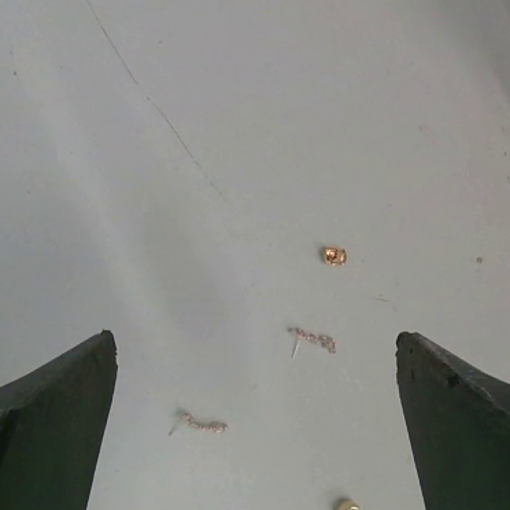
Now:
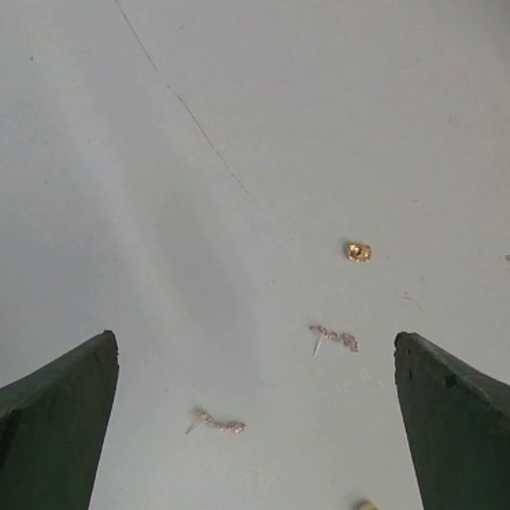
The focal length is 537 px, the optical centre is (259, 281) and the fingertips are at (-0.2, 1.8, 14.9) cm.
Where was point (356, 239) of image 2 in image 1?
[331, 243]
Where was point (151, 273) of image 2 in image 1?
[133, 279]
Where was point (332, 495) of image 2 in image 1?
[313, 493]
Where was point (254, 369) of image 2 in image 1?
[235, 371]
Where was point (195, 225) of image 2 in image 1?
[175, 232]
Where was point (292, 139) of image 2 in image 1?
[269, 147]
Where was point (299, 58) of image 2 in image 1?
[275, 70]
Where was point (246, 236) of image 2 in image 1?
[225, 242]
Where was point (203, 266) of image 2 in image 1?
[184, 271]
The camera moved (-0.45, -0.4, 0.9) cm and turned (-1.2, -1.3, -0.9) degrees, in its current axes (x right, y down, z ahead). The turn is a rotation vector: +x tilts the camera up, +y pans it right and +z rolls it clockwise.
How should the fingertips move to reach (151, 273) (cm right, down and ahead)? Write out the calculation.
Match in image 1: (133, 279)
Lens distortion: small
Corrected for the turn = (133, 279) rotated by (1.2, 1.3, 0.9) degrees = (146, 266)
Disparity in y = 266 - 273 = -7 px, too small to triangulate
Estimated depth ≈ 26.3 cm
Right of the camera = (x - centre x) × depth / focal length = (151 - 259) × 26.3 / 537 = -5.3 cm
Down from the camera = (y - centre y) × depth / focal length = (273 - 281) × 26.3 / 537 = -0.4 cm
Offset = (right, down, depth) - fingertips = (-5.3, -0.4, 26.3) - (-0.2, 1.8, 14.9) = (-5.1, -2.2, 11.4) cm
Between the fingers? no
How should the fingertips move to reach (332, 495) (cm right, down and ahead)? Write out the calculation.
Match in image 1: (313, 493)
Lens distortion: small, but the shift is too small to rely on once the turn is undone
Estimated depth ≈ 28.0 cm
Right of the camera = (x - centre x) × depth / focal length = (332 - 259) × 28.0 / 537 = 3.8 cm
Down from the camera = (y - centre y) × depth / focal length = (495 - 281) × 28.0 / 537 = 11.2 cm
Offset = (right, down, depth) - fingertips = (3.8, 11.2, 28.0) - (-0.2, 1.8, 14.9) = (4.0, 9.4, 13.1) cm
Between the fingers? no
